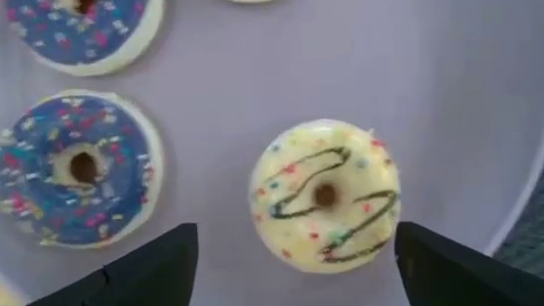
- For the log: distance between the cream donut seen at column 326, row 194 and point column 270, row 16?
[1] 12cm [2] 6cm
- 2
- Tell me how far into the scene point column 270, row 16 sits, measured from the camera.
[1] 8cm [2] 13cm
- 2
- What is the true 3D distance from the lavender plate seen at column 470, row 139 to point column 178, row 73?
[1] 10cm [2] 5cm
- 1
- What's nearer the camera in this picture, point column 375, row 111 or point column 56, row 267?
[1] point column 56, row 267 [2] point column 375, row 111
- 1
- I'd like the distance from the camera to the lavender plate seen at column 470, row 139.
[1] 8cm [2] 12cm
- 2
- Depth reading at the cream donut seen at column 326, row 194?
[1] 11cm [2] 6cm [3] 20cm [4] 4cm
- 1
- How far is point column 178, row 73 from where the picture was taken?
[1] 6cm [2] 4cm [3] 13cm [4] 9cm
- 3
